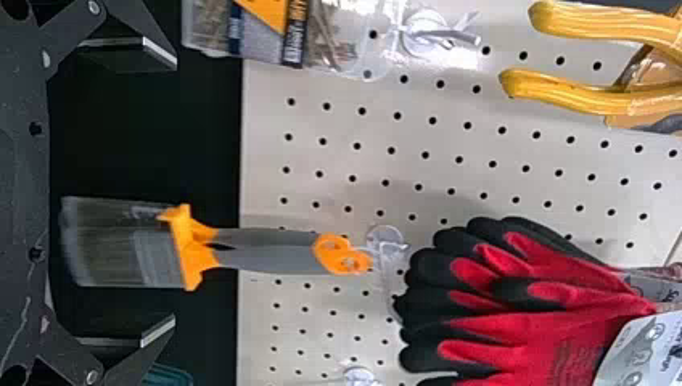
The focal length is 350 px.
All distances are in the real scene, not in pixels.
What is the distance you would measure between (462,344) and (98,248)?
26.5 cm

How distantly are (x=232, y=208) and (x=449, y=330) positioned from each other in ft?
0.753

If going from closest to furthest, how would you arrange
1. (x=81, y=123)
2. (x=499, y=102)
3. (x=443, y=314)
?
(x=443, y=314)
(x=499, y=102)
(x=81, y=123)

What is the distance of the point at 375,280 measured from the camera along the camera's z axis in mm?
347

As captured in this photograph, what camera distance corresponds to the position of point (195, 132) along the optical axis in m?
0.322

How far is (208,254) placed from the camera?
0.263m

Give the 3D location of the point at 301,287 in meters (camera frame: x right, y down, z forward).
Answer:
(-0.040, 0.097, 0.353)

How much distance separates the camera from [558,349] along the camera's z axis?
0.754ft

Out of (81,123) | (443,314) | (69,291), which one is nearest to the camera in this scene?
(443,314)

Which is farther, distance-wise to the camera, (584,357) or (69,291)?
(69,291)

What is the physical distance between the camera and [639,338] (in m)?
0.225

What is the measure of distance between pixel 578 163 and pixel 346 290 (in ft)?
0.792

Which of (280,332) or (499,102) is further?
(280,332)

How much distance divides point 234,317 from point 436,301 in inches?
11.52

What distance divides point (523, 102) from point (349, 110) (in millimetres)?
142

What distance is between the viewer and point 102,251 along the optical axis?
26.0 cm

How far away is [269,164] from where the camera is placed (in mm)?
310

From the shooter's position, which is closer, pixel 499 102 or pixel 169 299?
pixel 499 102

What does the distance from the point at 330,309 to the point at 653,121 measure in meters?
0.301

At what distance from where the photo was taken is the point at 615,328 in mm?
226

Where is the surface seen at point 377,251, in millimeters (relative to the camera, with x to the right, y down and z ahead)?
(34, 57, 330)

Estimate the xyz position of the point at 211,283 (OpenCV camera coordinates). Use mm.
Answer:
(-152, 108, 406)

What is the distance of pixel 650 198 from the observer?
30.7 centimetres
